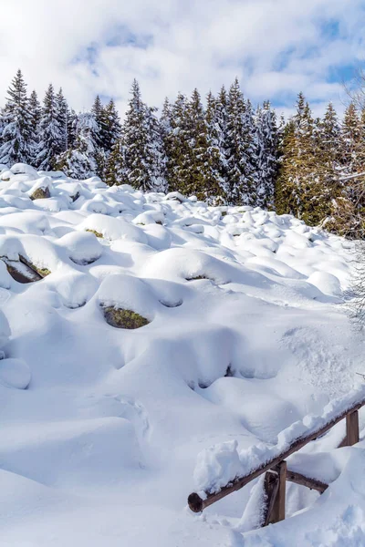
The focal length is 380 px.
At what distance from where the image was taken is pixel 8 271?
770cm

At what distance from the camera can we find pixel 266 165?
101 feet

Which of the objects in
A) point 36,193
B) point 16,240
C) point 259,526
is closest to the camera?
point 259,526

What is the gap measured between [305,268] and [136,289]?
7.99 meters

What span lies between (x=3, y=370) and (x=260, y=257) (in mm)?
9234

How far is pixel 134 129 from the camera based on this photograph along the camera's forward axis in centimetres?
2833

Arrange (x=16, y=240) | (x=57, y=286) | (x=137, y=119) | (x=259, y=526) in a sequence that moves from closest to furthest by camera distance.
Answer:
(x=259, y=526)
(x=57, y=286)
(x=16, y=240)
(x=137, y=119)

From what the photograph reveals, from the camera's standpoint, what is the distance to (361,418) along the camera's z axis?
4938 mm

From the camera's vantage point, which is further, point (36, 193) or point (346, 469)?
point (36, 193)

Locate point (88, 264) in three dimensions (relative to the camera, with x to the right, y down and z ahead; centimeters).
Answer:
(-216, -20, 859)

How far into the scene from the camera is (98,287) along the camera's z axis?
7266 millimetres

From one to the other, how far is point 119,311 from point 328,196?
3.78 metres

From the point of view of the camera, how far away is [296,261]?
13.8 m

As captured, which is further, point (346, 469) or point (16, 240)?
point (16, 240)

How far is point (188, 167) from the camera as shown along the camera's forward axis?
95.8 feet

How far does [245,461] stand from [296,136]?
3.68 meters

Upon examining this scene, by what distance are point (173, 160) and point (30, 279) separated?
2463 cm

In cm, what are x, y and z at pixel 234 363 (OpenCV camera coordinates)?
(80, 140, 583)

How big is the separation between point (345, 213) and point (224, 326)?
2573 millimetres

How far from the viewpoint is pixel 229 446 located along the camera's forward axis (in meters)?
2.41

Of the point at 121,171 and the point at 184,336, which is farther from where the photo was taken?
the point at 121,171

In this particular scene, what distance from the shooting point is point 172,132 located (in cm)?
3062

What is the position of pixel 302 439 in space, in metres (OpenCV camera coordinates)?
(0.91, 1.26, 2.84)
